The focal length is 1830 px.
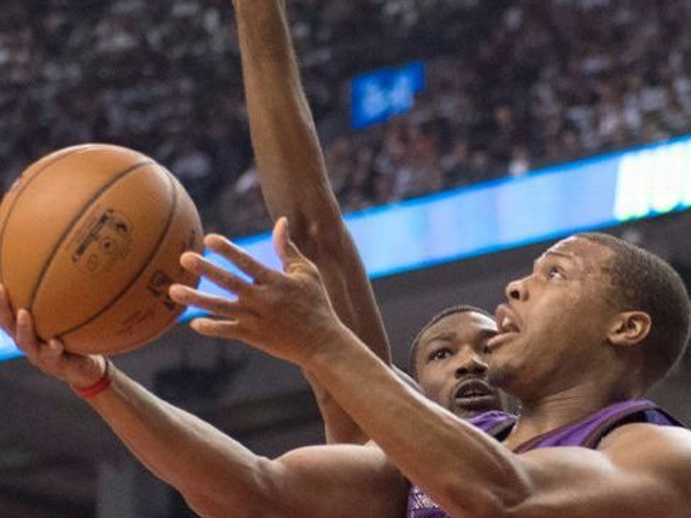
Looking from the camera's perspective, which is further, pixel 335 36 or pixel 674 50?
pixel 335 36

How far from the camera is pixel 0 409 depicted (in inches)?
654

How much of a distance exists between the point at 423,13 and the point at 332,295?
14264 mm

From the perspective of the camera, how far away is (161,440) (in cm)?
294

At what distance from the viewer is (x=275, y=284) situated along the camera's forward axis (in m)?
2.46

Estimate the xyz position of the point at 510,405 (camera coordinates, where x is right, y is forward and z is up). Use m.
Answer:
(0.36, 4.02, -0.32)

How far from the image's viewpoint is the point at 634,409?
281 cm

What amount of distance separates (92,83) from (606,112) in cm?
659

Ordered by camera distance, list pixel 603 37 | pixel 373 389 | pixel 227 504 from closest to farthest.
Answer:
1. pixel 373 389
2. pixel 227 504
3. pixel 603 37

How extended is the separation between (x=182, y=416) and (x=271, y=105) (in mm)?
618

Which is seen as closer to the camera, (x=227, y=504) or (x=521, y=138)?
(x=227, y=504)

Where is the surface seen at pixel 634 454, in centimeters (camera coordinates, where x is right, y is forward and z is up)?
(42, 266, -29)

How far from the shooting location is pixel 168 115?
1747 cm

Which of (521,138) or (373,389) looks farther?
(521,138)

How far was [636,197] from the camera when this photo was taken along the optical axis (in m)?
12.4

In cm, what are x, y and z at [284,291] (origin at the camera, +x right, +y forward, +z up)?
(-8, 247, -4)

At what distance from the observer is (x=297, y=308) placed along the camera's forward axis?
2478mm

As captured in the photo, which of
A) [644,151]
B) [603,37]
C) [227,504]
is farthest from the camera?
[603,37]

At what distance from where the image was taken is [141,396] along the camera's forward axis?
2950mm

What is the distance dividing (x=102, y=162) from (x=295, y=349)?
587 millimetres

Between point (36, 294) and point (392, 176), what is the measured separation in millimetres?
11575

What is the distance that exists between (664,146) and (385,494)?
9384 millimetres

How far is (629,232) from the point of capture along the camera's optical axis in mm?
12758
